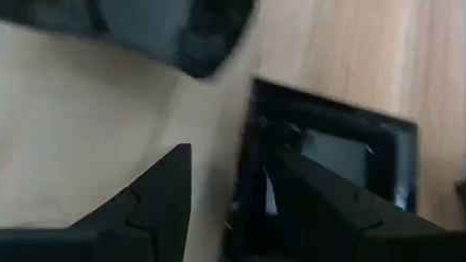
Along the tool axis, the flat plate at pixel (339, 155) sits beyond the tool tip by 0.7 centimetres.
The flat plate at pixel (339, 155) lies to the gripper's right.
